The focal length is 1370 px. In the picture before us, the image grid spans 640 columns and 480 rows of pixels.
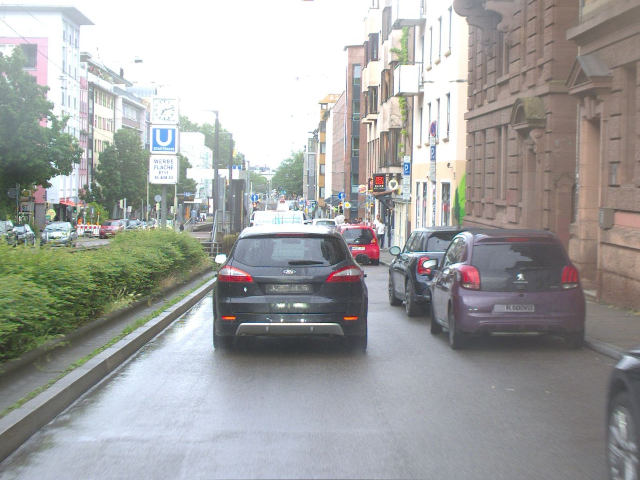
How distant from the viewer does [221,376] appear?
13736mm

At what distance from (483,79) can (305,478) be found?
3437 centimetres

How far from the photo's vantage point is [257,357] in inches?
605

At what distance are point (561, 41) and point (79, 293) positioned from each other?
1716 centimetres

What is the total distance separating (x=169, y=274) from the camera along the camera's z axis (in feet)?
84.0

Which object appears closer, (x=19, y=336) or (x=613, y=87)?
(x=19, y=336)

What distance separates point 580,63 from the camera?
2882cm

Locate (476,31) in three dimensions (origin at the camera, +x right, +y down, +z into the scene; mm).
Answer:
(5159, -6832, 45163)

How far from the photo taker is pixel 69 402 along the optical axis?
1080cm

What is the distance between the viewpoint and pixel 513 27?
3370 cm

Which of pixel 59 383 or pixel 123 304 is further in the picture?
pixel 123 304

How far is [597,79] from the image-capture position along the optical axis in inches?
973

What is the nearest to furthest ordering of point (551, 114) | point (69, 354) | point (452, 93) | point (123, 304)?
point (69, 354) → point (123, 304) → point (551, 114) → point (452, 93)

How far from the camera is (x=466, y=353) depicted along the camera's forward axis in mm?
16439

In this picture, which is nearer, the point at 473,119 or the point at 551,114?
the point at 551,114

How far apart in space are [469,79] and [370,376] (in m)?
32.4

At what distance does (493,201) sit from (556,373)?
2531cm

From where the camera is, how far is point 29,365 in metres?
11.5

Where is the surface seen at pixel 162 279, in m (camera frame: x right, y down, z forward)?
(-2.85, 0.70, 24.79)

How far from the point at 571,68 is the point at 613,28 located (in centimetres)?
515

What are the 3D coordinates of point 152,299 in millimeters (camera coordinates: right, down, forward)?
(-2407, 847, 19640)

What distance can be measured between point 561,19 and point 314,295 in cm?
1621

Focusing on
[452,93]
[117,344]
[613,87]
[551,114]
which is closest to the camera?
[117,344]
